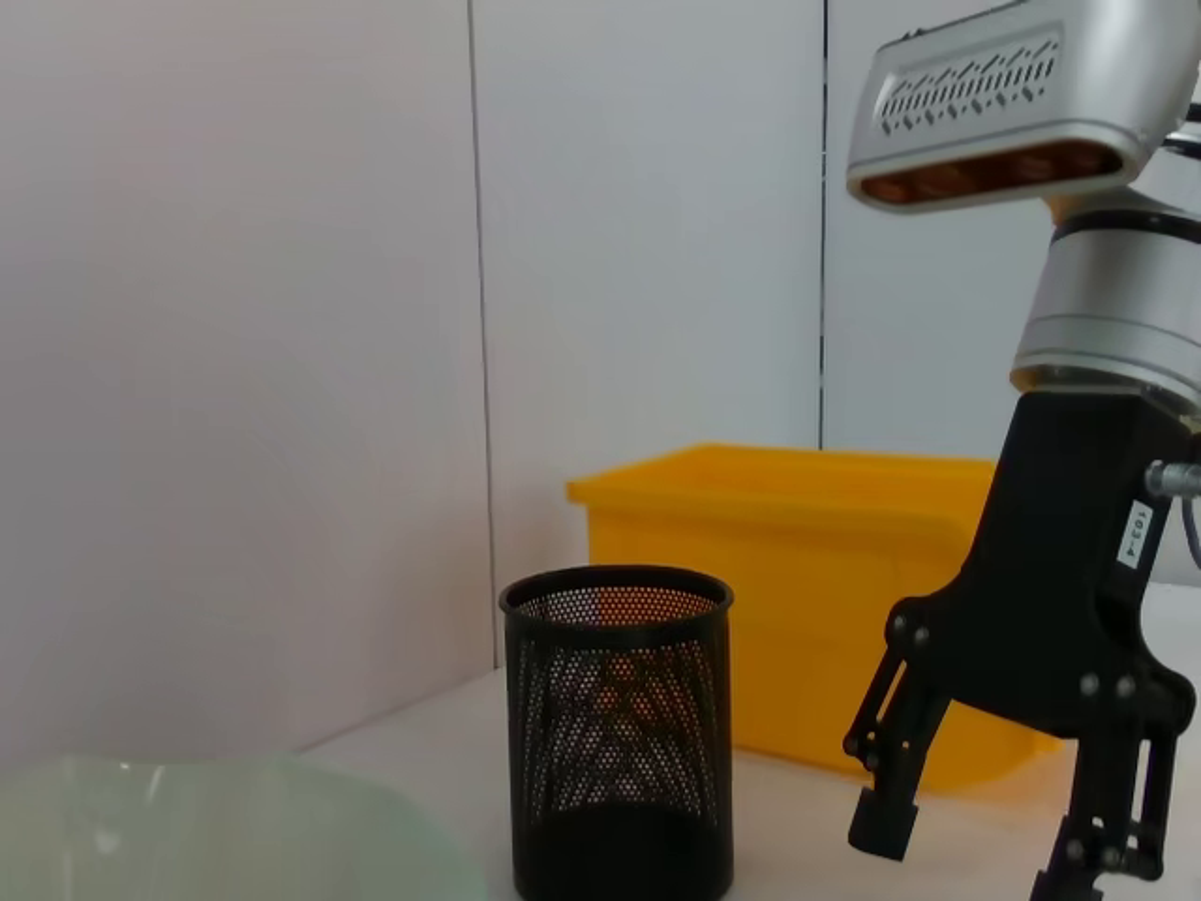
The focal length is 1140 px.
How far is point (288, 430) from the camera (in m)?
0.51
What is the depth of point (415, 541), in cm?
57.9
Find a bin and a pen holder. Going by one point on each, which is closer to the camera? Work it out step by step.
Bin: at (826, 582), depth ≈ 47.1 cm
Pen holder: at (616, 733), depth ≈ 37.2 cm
Depths: 37.2 < 47.1
Closer to the camera: pen holder
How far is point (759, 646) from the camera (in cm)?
49.8
